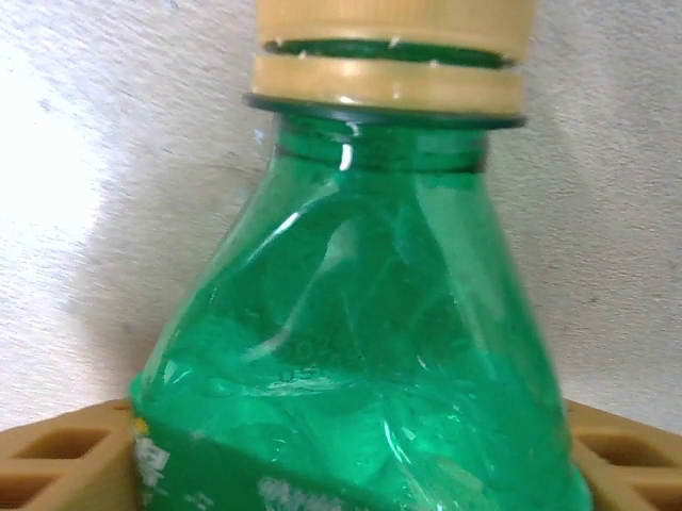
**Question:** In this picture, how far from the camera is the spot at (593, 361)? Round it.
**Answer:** Depth: 10 cm.

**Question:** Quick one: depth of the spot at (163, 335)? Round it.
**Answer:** That's 8 cm.

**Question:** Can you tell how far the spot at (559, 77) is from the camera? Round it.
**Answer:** I'd estimate 7 cm.

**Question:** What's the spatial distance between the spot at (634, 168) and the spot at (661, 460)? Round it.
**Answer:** The distance is about 5 cm.

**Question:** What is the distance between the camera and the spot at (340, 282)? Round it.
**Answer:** It's 6 cm away.

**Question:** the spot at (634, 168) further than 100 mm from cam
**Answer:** no

